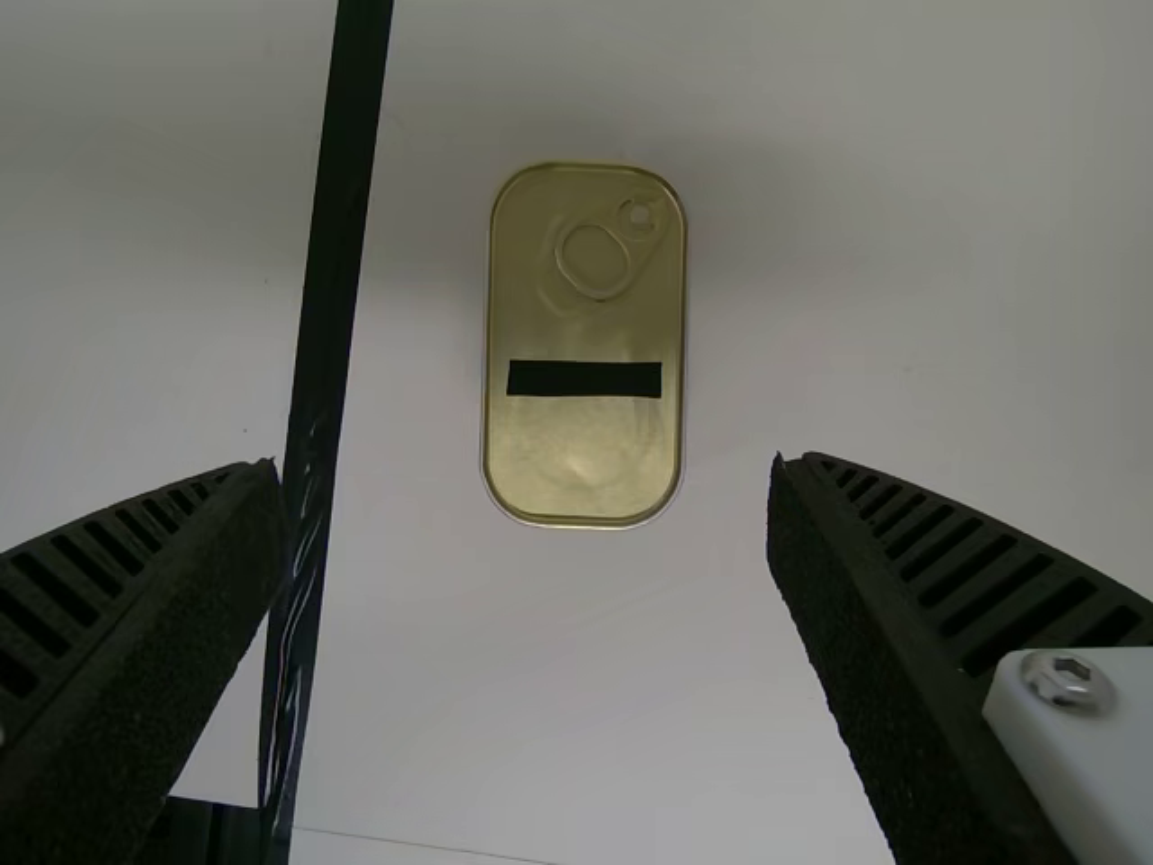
| the tin breadth (cm) | 5.6 |
| the tin range from camera (cm) | 19.9 |
| length (the tin) (cm) | 10.0 |
